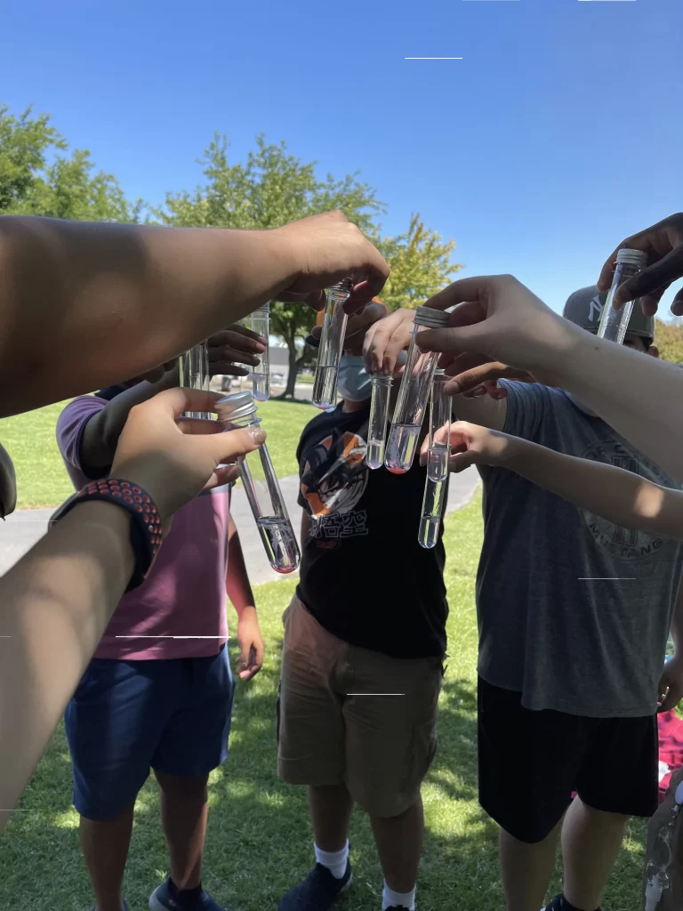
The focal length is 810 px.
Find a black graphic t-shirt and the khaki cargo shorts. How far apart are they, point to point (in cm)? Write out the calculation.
Black graphic t-shirt: pixel (366, 545), depth ≈ 193.0 cm
Khaki cargo shorts: pixel (355, 716), depth ≈ 194.9 cm
Offset in the image plane ≈ 41.1 cm
Depth offset = 194.9 − 193.0 = 1.9 cm
Straight-line distance = √(offset in the image plane² + depth offset²) = √(41.1² + 1.9²) = 41.1 cm
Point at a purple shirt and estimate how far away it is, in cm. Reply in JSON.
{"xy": [172, 574], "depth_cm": 184.4}
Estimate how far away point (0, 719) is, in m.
0.847
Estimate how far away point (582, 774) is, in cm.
185.4
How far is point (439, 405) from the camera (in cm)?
144.1
